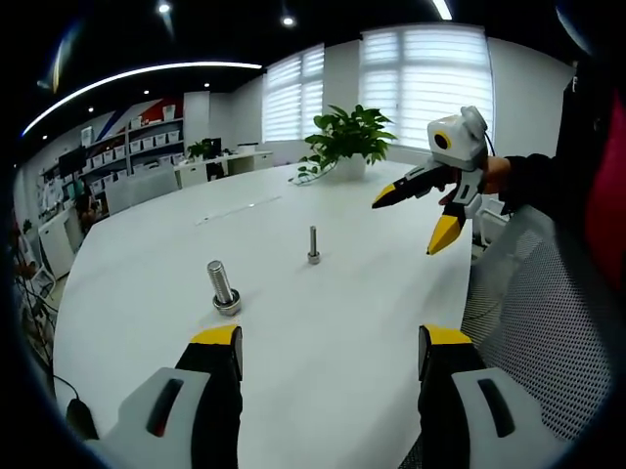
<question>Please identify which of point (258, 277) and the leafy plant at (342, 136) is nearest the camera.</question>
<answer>point (258, 277)</answer>
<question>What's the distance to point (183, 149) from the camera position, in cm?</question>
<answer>382.9</answer>
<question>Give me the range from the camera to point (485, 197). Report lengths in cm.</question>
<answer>169.9</answer>
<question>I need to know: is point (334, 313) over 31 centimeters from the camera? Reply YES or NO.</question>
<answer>NO</answer>
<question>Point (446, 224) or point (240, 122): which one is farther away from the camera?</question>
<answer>point (240, 122)</answer>
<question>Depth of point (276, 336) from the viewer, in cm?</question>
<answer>20.1</answer>
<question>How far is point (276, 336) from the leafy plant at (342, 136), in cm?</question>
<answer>82.4</answer>
